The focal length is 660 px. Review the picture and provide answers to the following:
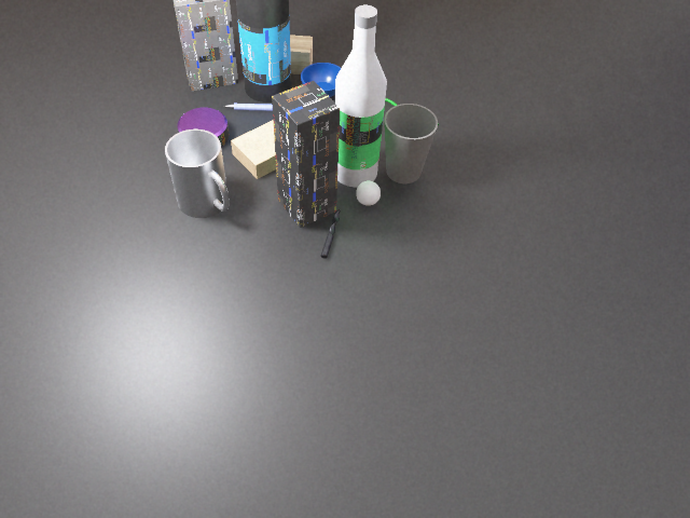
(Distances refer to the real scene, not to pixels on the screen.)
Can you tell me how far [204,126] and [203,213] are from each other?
0.580 feet

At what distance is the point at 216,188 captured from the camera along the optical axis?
3.349ft

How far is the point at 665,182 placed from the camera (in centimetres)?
114.2

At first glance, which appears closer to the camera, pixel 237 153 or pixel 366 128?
pixel 366 128

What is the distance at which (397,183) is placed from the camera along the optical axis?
111.7cm

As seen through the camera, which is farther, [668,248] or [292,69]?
[292,69]

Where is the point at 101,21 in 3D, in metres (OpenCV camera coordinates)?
(-0.500, -0.489, 1.367)

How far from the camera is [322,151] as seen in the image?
949 millimetres

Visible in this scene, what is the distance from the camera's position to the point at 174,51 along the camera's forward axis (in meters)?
1.314

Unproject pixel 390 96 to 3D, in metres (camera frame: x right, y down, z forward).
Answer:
(0.087, -0.306, 1.255)

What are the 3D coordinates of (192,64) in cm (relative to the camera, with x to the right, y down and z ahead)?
(-27.5, -35.1, 119.7)

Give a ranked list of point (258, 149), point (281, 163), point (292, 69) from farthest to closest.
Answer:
1. point (292, 69)
2. point (258, 149)
3. point (281, 163)

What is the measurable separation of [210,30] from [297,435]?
717 mm

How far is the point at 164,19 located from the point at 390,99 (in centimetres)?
51.7

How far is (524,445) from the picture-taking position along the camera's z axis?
33.32 inches

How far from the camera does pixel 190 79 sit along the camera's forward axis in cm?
122.0

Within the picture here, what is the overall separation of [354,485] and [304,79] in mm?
755

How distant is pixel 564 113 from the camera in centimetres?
124.3

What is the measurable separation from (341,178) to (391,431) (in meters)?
0.440

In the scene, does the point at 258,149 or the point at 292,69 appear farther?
the point at 292,69

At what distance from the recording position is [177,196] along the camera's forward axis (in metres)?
1.040

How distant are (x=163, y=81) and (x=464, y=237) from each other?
25.42 inches

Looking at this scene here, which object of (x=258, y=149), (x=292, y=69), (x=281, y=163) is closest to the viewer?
(x=281, y=163)
